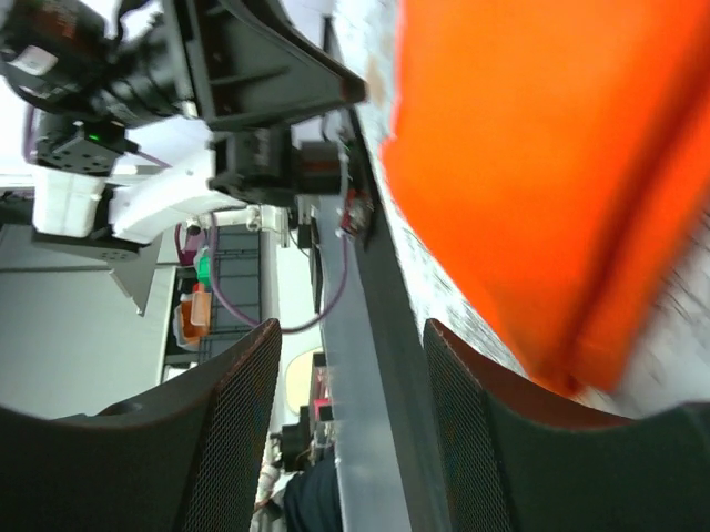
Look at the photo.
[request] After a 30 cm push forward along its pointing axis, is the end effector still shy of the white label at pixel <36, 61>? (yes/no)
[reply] No
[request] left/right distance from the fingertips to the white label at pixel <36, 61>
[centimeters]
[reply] Left: 19.3 cm
